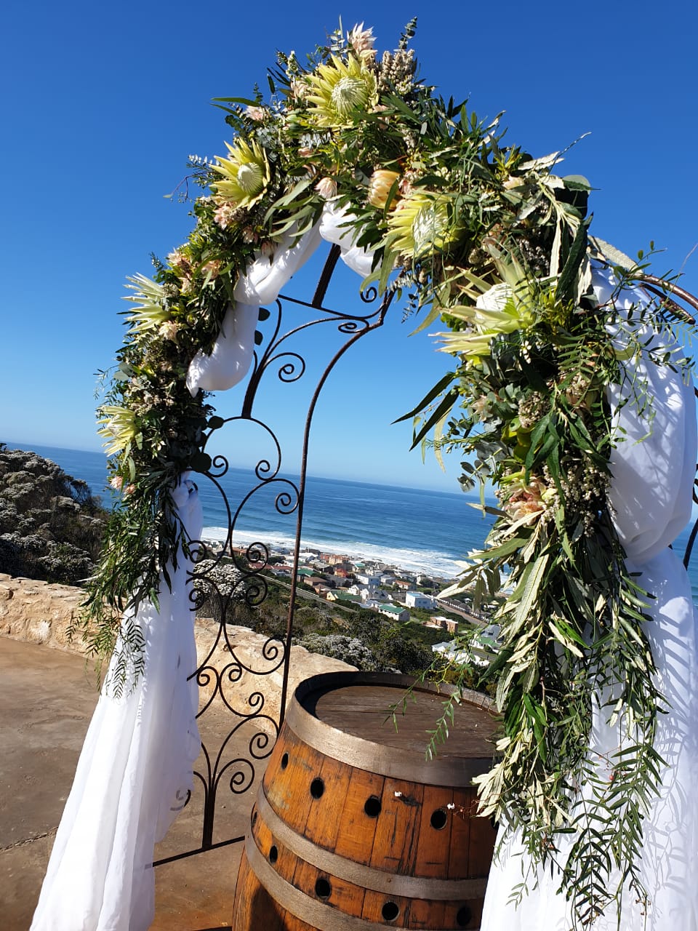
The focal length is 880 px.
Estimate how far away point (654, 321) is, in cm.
152.4
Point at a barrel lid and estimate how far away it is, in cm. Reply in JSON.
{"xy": [375, 734], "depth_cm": 211.7}
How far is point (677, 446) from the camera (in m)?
1.54
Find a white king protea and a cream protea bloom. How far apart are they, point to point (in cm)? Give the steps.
White king protea: at (341, 92), depth ≈ 203.5 cm
Cream protea bloom: at (488, 320), depth ≈ 160.2 cm
Gap in the image plane ≈ 66.1 cm
Depth gap = 203.5 − 160.2 = 43.3 cm
Straight-line distance = √(gap in the image plane² + depth gap²) = √(66.1² + 43.3²) = 79.0 cm
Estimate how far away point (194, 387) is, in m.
2.56
